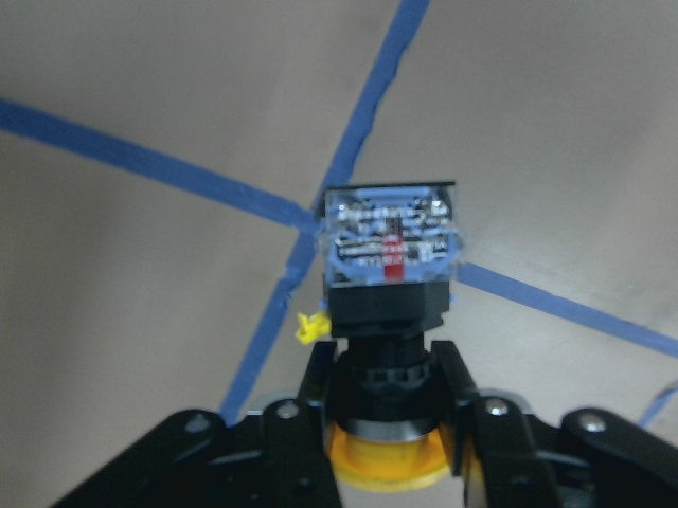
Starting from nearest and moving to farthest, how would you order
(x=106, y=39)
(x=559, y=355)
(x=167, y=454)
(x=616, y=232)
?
(x=167, y=454) < (x=106, y=39) < (x=616, y=232) < (x=559, y=355)

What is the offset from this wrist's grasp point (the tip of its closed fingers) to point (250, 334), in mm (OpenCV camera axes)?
(-51, -5, 43)

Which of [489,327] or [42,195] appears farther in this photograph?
[489,327]

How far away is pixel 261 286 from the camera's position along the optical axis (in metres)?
0.195

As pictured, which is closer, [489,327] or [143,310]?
[143,310]

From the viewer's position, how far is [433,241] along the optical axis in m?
0.122

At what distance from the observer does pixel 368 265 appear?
0.120 metres

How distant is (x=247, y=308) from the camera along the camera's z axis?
19.7 centimetres

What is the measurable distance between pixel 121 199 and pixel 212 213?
1.20 inches

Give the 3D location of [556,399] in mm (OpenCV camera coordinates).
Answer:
(113, 79, 267)

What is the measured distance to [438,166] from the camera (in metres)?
0.197

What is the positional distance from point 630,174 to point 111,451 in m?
0.256

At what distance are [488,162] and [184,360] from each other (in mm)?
147

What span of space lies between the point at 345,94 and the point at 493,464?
132mm

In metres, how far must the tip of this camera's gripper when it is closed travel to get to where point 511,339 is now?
0.107

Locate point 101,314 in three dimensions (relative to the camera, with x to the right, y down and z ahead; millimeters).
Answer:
(-91, 23, 183)

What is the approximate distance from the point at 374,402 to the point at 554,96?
0.479 ft

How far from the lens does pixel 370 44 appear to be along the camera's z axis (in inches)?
6.80

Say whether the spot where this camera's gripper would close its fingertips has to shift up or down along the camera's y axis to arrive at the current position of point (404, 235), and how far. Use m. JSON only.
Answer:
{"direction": "up", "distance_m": 0.043}

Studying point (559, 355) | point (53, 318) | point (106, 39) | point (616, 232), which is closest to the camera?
point (106, 39)

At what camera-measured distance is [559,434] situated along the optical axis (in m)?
0.108

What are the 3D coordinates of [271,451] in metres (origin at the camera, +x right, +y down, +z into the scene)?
(-0.015, 0.038, 0.096)

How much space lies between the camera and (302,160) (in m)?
0.181

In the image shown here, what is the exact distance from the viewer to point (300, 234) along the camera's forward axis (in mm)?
191

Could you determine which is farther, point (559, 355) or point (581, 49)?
point (559, 355)

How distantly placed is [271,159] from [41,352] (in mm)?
111

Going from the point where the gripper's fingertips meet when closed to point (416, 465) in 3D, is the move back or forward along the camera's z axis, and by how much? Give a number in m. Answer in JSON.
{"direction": "back", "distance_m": 0.031}
